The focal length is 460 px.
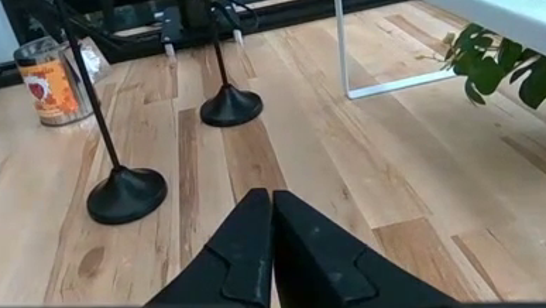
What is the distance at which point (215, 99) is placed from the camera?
19.64 inches

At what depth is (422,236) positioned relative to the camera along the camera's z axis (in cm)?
31.8

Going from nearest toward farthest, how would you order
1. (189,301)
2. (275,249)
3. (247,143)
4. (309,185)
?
1. (189,301)
2. (275,249)
3. (309,185)
4. (247,143)

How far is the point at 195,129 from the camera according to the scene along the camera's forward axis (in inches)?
18.98

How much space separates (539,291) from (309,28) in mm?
502

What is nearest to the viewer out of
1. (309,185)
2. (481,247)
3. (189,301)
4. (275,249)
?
(189,301)

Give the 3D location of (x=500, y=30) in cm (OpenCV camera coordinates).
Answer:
(10.3, -5.6, 21.5)

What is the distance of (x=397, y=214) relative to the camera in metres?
0.34

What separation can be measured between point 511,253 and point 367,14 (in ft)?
1.62

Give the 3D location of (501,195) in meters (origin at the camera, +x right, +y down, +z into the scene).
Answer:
(0.161, 0.029, 0.341)

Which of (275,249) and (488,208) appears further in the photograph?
(488,208)

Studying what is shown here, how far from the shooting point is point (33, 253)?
1.146ft

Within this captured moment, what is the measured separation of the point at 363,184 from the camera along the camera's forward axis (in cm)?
37.0

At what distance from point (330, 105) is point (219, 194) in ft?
0.56

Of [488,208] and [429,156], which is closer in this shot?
[488,208]

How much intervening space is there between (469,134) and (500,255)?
0.14 m

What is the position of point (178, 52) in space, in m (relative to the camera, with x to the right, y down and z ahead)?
(-0.146, -0.155, 0.688)

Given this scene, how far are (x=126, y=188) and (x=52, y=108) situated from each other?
221 mm

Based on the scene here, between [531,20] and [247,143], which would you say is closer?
[531,20]

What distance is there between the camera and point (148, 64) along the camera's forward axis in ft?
2.19

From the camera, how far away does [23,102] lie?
61.5 cm

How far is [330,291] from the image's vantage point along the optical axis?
64 mm

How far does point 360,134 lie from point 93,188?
25.3 cm
